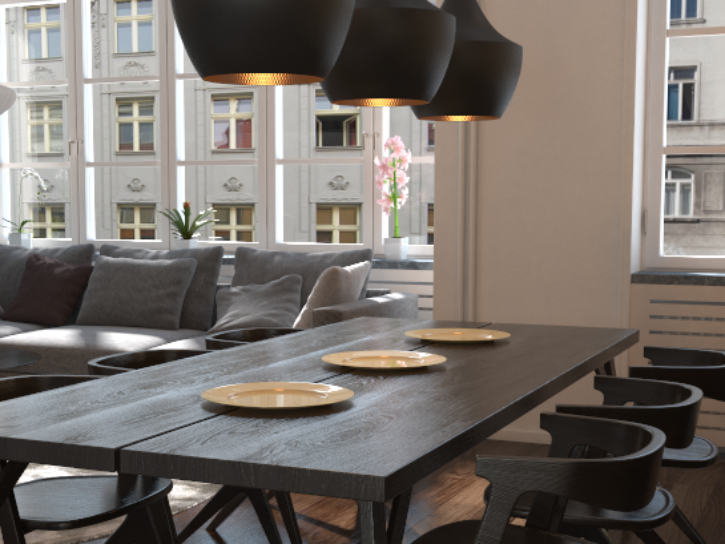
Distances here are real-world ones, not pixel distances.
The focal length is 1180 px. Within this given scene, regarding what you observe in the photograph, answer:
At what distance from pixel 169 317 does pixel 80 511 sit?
3.65 meters

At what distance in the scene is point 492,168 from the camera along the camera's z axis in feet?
18.3

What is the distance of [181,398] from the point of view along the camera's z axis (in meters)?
2.75

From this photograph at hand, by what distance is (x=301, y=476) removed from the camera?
2.04 meters

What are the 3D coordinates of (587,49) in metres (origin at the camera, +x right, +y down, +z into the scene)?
(1.01, -1.00, 5.37)

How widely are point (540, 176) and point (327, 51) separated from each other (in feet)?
10.0

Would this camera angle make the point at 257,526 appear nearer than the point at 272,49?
No

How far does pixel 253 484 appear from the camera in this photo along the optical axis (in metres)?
2.08

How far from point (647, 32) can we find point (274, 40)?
344 cm

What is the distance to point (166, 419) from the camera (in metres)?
2.48

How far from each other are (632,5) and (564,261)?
116cm

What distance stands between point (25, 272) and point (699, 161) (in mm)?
51103

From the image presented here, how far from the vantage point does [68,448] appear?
2.23 metres

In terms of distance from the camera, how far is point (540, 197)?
216 inches

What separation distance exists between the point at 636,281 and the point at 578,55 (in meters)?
1.05

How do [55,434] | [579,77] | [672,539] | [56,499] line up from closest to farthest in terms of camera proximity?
[55,434] → [56,499] → [672,539] → [579,77]

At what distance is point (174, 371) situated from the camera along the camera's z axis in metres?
3.18

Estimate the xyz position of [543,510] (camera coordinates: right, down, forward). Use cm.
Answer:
(41, 54, 265)

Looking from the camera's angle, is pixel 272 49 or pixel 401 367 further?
pixel 401 367

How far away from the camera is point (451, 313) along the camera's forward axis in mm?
5683

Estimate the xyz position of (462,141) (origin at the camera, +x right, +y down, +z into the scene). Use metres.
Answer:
(0.47, -0.61, 5.58)

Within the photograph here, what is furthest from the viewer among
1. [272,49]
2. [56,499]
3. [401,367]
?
[401,367]

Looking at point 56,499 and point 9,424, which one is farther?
point 56,499
